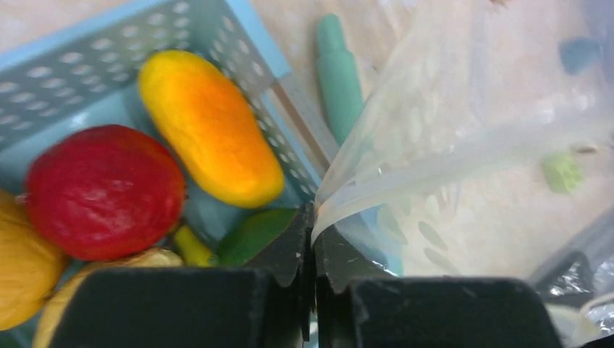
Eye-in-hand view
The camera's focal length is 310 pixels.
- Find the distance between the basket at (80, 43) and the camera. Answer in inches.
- ~5.7 inches.
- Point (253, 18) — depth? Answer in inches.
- ~6.7 inches.
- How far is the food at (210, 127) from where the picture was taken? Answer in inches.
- ~7.4 inches.
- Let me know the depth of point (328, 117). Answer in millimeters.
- ~272 millimeters.
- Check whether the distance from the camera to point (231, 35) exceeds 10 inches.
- Nope.
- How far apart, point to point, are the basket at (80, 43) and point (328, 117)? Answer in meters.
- ~0.177 meters.
